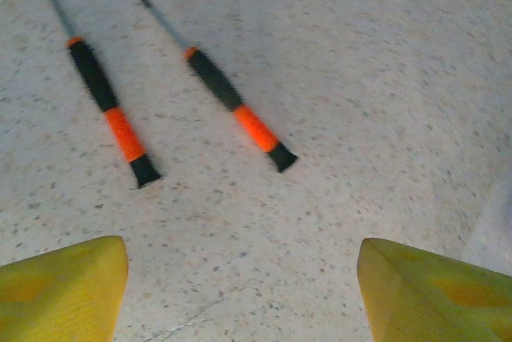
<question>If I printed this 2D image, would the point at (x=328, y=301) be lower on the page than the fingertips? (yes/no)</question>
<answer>yes</answer>
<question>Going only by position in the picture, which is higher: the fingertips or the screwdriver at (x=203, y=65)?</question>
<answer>the screwdriver at (x=203, y=65)</answer>
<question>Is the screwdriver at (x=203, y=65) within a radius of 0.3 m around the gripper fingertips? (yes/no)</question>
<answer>yes</answer>
